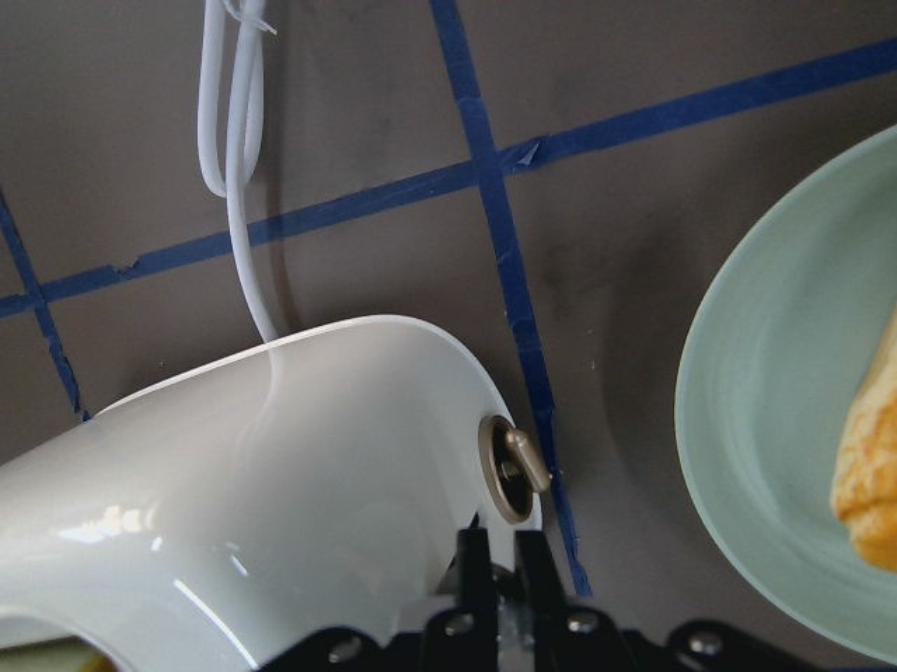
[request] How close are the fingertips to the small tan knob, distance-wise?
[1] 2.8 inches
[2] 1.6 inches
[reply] 1
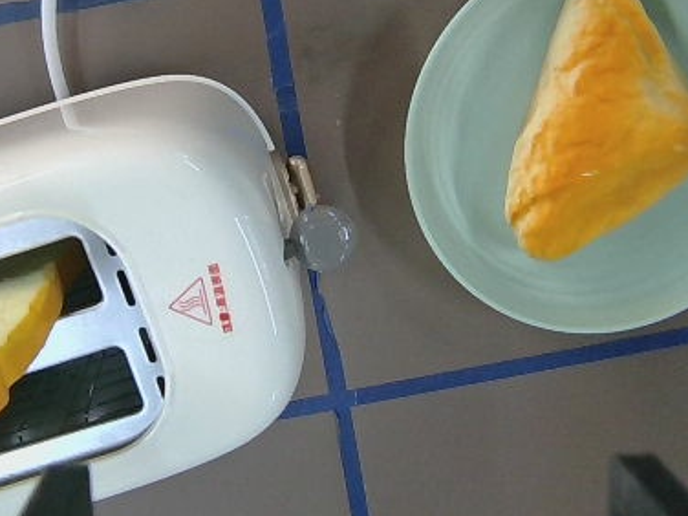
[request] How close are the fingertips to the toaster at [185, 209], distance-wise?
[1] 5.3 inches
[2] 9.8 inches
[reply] 1
